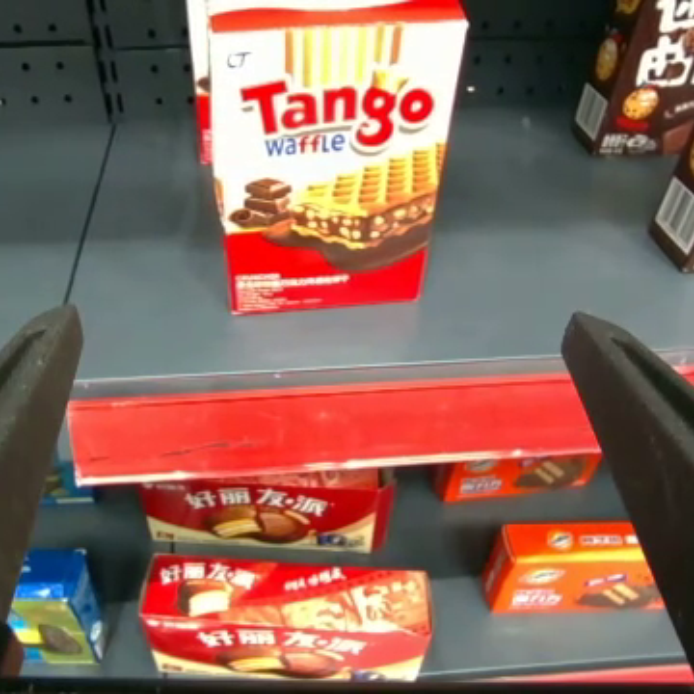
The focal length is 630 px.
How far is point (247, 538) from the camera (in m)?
0.628
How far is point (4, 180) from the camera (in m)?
0.409
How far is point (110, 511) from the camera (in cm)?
65.1
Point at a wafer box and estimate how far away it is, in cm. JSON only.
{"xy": [334, 70], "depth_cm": 23.9}
